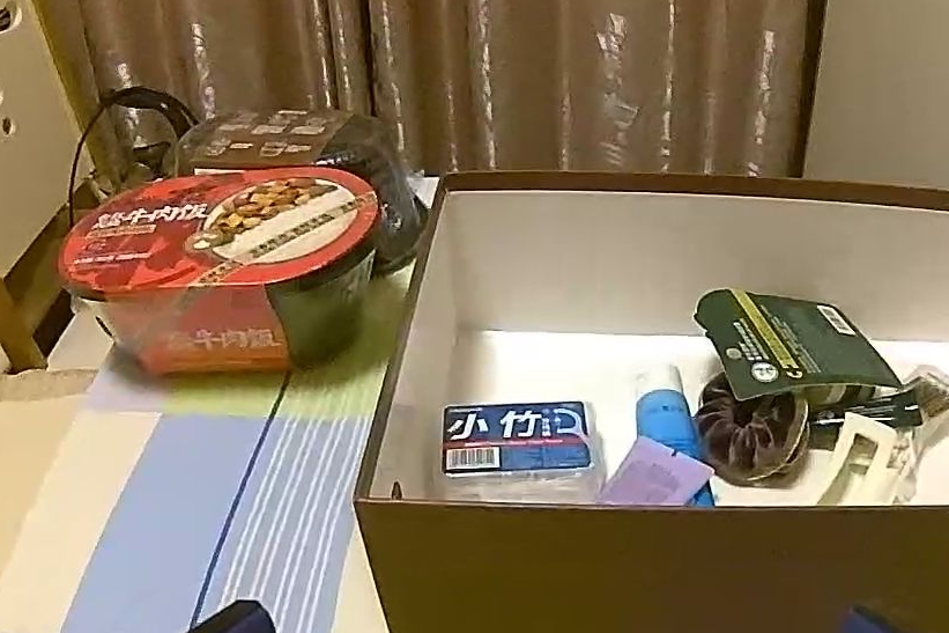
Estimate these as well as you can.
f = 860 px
Input: For the brown box at [692, 587] to reach the red instant-meal bowl at [230, 269], which vertical direction in the image does it need to move? Format: JSON
Output: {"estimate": "up"}
Input: The brown box at [692, 587] is where the blue tissue pack at [518, 439] has to end up. Which way does it move, left or right? Format: JSON
Output: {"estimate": "right"}
Input: To reach the blue tissue pack at [518, 439], which vertical direction in the picture must the brown box at [692, 587] travel? Format: JSON
Output: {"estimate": "up"}
Input: Compared with the red instant-meal bowl at [230, 269], is the dark green card pack at [792, 343] on the right or the left in the picture? Format: JSON
Output: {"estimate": "right"}
Input: Would the brown scrunchie at [749, 425] need to be nudged right or left to be horizontally centred in the image? Format: JSON
Output: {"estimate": "left"}
